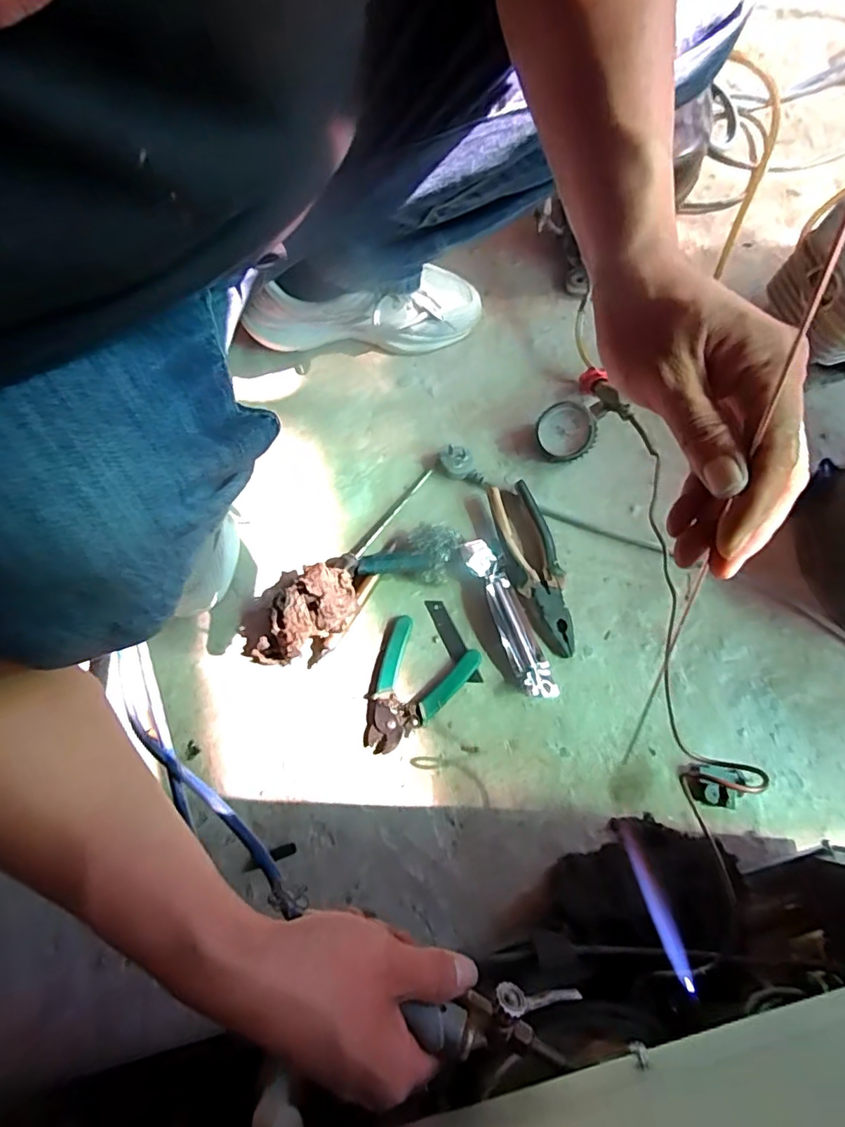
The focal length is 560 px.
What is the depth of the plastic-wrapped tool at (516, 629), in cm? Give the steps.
Opposite edges: (474, 539), (546, 699)
True size across the line of sight ≈ 18.0 cm
Size in pixels = √((546 - 474)² + (699 - 539)²) = 175 px
Depth = focal length × true size / size in pixels = 560 × 18.0 / 175 = 57.6 cm
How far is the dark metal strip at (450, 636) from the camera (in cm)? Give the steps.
Opposite edges: (432, 599), (473, 683)
True size across the line of sight ≈ 9.7 cm
Size in pixels = √((473 - 432)² + (683 - 599)²) = 93 px
Depth = focal length × true size / size in pixels = 560 × 9.7 / 93 = 58.4 cm
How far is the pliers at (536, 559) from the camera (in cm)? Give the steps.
Opposite edges: (513, 486), (564, 658)
True size across the line of sight ≈ 19.1 cm
Size in pixels = √((564 - 513)² + (658 - 486)²) = 179 px
Depth = focal length × true size / size in pixels = 560 × 19.1 / 179 = 59.8 cm
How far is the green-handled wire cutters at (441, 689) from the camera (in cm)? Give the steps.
Opposite edges: (364, 745), (480, 653)
True size across the line of sight ≈ 14.7 cm
Size in pixels = √((480 - 364)² + (745 - 653)²) = 148 px
Depth = focal length × true size / size in pixels = 560 × 14.7 / 148 = 55.6 cm
